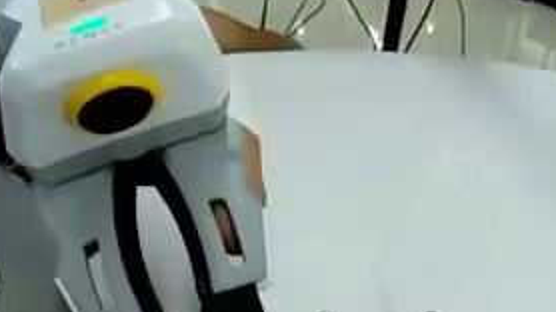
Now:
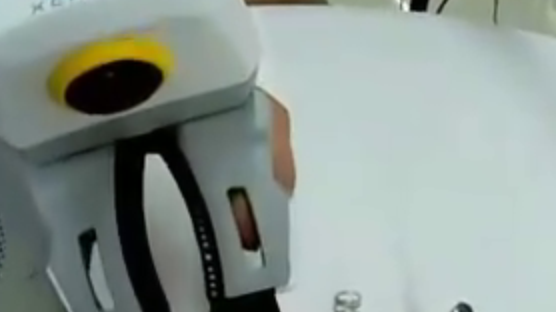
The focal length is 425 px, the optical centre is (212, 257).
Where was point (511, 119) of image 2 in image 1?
[477, 145]
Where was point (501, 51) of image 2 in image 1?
[467, 81]
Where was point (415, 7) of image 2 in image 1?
[386, 46]
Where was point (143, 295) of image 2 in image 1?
moved
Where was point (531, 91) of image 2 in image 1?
[497, 116]
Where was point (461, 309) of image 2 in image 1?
out of view
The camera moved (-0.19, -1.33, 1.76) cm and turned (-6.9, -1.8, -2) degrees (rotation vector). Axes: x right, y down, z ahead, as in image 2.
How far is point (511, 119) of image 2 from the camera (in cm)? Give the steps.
In image 1: (477, 145)
Lens distortion: too large to triangulate
Depth by eye ~ 32.0 cm
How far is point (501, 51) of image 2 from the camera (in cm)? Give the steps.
In image 1: (467, 81)
Lens distortion: too large to triangulate
Depth by eye ~ 38.2 cm
